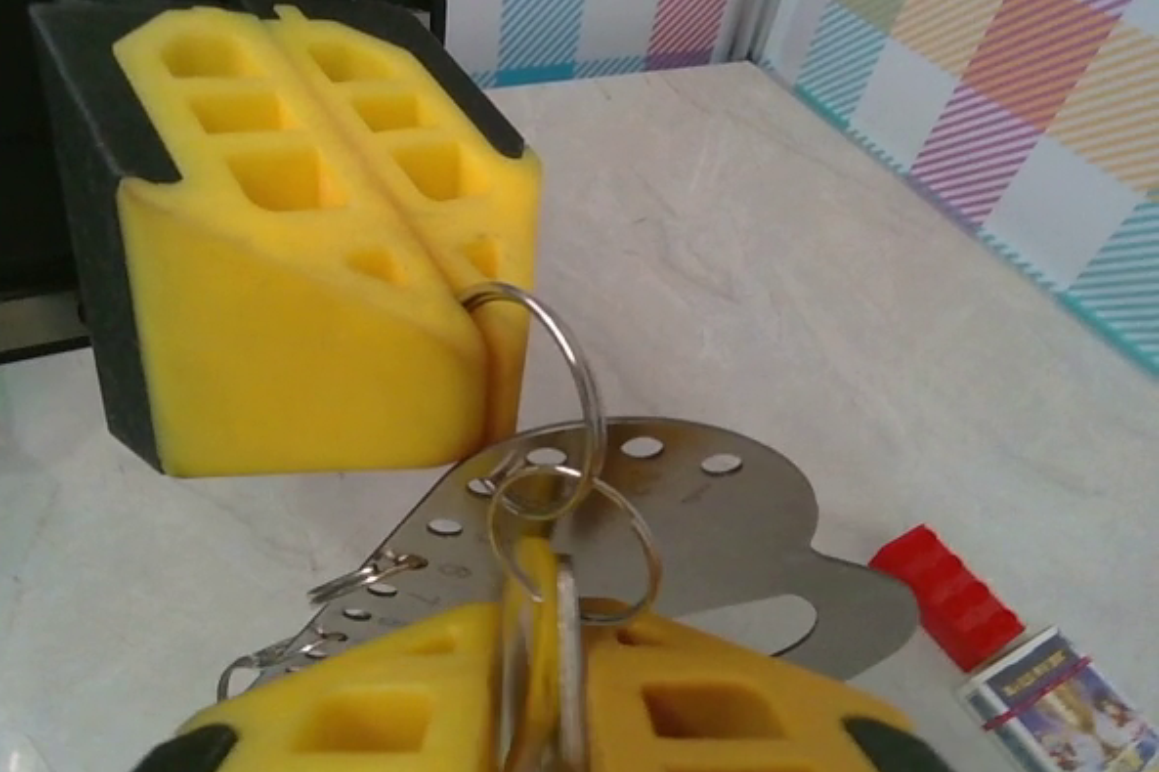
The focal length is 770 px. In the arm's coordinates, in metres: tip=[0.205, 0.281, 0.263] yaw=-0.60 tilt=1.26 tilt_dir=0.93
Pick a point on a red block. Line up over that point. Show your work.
Red block: pixel (966, 616)
Spot straight below the gripper: below the picture
Offset right in the picture ≈ 0.235 m
Offset up in the picture ≈ 0.129 m
Picture right, in the arm's axes = (cos(yaw), sin(yaw)) = (cos(-0.60), sin(-0.60)) = (0.825, -0.565)
Picture up, in the arm's axes = (-sin(yaw), cos(yaw)) = (0.565, 0.825)
Move = offset right × picture right + offset up × picture up = 0.235 × (0.825, -0.565) + 0.129 × (0.565, 0.825) = (0.267, -0.026) m
New position = tip + move = (0.205, 0.281) + (0.267, -0.026) = (0.472, 0.255) m
Distance to move = √(0.267² + (-0.026)²) = 0.268 m
Lined up to begin with (within 0.02 m)? 0.268 ≥ 0.02, so no
